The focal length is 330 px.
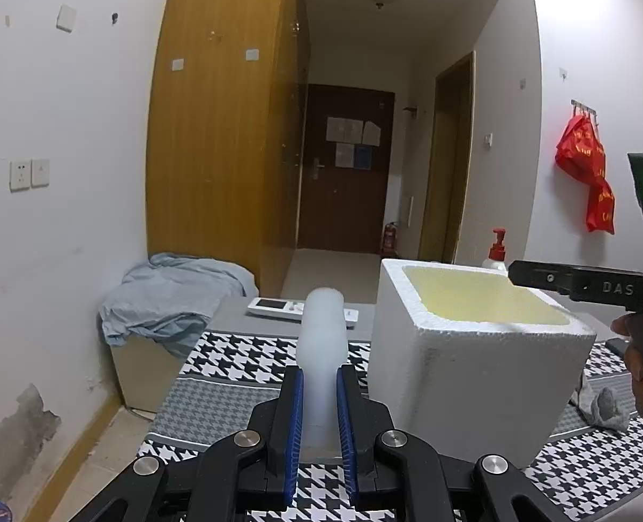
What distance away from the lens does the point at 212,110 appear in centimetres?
133.9

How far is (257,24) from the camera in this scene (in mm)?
1223

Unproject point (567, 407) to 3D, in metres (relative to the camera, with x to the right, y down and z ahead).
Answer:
(0.351, 0.197, 0.336)

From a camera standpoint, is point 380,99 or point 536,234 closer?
point 536,234

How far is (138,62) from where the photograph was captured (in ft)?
3.660

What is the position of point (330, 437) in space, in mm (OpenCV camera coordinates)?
(3, 63, 106)

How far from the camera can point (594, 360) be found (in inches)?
17.86

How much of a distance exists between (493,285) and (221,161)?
52.38 inches

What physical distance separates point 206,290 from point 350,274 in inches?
86.06

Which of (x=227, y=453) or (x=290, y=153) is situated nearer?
(x=227, y=453)

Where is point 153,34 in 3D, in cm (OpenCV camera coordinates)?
(-79.1, -111.3, 115.5)

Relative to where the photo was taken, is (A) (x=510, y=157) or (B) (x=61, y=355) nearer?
(B) (x=61, y=355)

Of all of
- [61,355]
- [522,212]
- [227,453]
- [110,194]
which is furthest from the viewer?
[522,212]

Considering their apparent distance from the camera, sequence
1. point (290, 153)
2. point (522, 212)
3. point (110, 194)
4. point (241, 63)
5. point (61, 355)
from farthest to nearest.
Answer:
point (290, 153), point (522, 212), point (241, 63), point (110, 194), point (61, 355)

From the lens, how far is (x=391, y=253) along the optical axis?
3947 mm

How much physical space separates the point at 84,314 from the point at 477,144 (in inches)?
92.85

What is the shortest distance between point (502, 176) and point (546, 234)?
0.443 m

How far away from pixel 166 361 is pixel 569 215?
1976 millimetres

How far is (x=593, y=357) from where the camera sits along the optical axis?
464 millimetres

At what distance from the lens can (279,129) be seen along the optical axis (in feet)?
5.904

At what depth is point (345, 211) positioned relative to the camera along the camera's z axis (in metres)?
4.041

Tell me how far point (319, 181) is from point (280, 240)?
1.790 metres

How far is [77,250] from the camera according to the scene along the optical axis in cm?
94.7
